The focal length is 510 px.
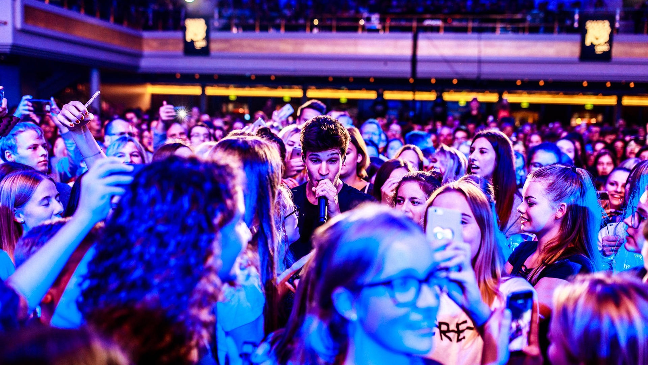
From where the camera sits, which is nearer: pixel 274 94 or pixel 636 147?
pixel 636 147

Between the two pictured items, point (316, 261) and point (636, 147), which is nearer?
point (316, 261)

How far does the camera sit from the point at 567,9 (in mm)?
14766

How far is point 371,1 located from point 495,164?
14919mm

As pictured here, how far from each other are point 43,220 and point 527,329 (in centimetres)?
216

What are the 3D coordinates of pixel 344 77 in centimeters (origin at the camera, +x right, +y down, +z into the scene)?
(69, -357, 1739)

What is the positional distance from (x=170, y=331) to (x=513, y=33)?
16212 mm

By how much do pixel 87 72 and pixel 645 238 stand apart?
1802 cm

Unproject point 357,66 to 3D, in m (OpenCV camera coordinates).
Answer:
(1.08, -3.73, 16.42)

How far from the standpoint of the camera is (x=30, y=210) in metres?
2.41

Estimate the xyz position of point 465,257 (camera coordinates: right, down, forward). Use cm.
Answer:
(41, 21, 147)

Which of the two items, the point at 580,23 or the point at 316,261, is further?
the point at 580,23

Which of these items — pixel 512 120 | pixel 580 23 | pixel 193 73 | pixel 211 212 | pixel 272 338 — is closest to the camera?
pixel 211 212

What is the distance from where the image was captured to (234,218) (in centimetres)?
120

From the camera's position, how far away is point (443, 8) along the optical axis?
1608 cm

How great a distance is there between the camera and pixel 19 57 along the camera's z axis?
1349 centimetres

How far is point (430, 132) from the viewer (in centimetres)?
1064

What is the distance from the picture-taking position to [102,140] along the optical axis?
8141mm

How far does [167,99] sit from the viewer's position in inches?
765

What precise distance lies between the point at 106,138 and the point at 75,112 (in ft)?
10.9

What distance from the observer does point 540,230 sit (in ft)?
7.89

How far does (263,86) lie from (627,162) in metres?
14.9

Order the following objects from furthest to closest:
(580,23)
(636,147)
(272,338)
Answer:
(580,23)
(636,147)
(272,338)
